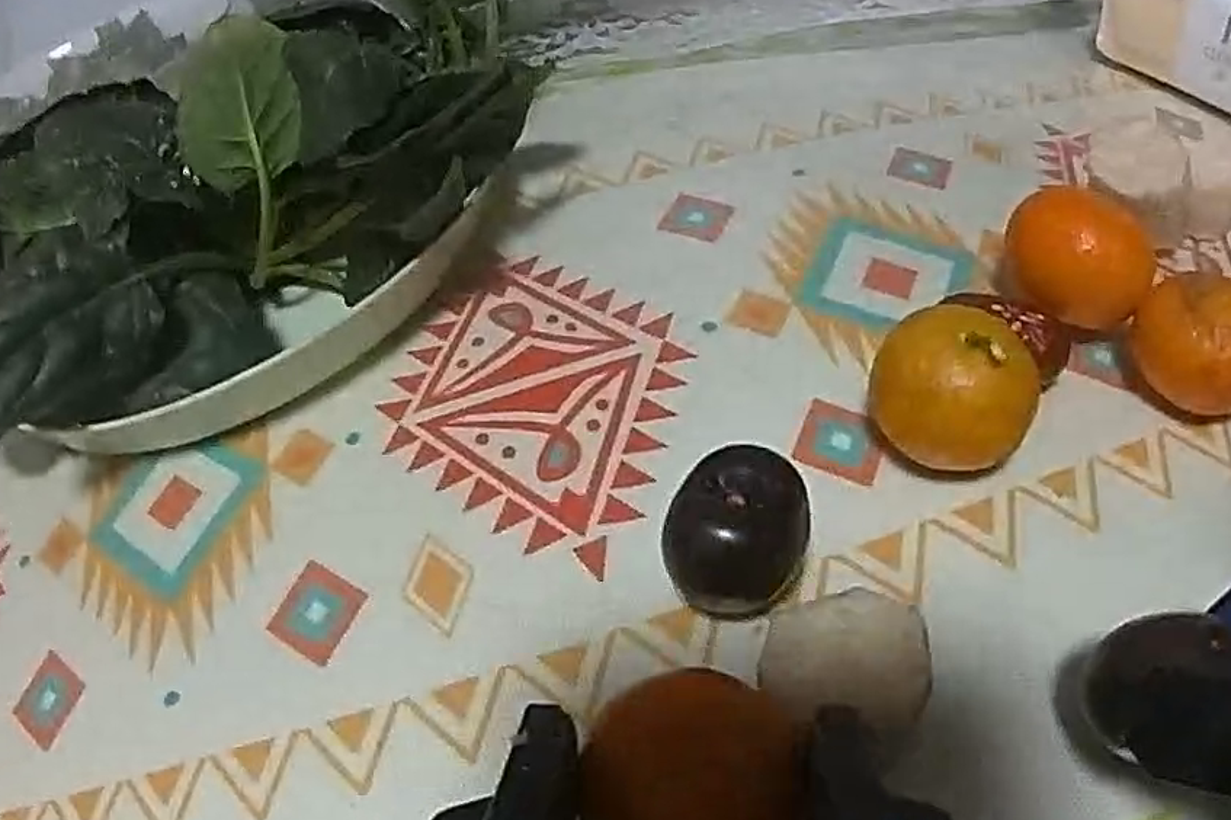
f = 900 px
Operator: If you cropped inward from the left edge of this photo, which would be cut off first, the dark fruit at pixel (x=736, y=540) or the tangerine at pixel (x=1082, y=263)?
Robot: The dark fruit
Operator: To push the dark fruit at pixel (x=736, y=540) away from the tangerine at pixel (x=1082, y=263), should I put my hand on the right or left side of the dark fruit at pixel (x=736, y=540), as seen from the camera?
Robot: Right
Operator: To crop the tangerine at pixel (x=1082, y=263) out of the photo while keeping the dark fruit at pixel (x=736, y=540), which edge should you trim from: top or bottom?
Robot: Top
